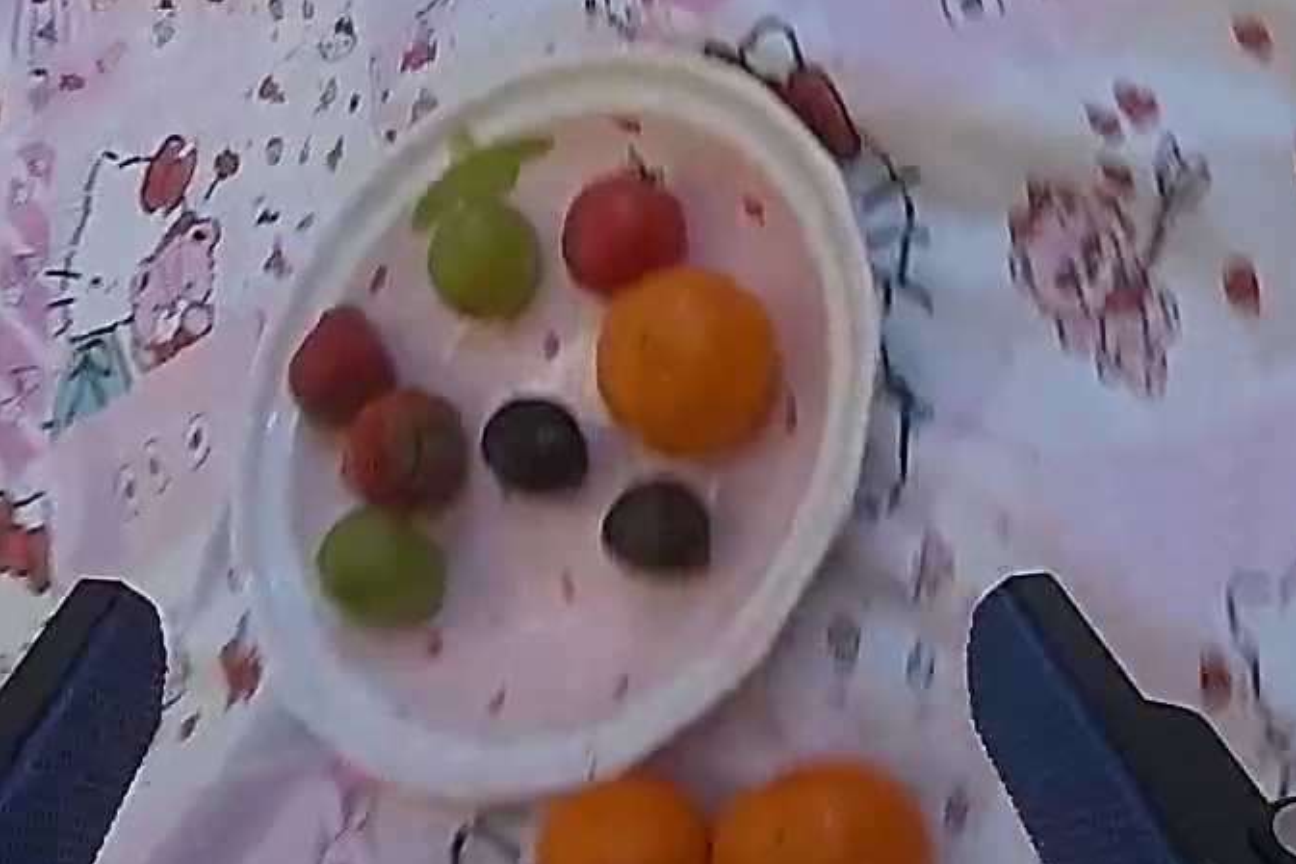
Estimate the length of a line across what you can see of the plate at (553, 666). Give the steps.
True size ≈ 19.7 cm
Opposite edges: (380, 777), (734, 70)
Size in the image = sqrt((734 - 380)^2 + (777 - 70)^2) = 791 px
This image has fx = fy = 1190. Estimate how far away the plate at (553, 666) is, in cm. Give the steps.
Depth = focal length * true size / size in the image = 1190 * 19.7 / 791 = 29.6 cm
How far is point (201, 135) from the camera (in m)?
0.450
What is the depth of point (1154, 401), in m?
0.215
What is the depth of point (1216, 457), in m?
0.198
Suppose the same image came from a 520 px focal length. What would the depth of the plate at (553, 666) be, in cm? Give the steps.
Depth = focal length * true size / size in the image = 520 * 19.7 / 791 = 13.0 cm
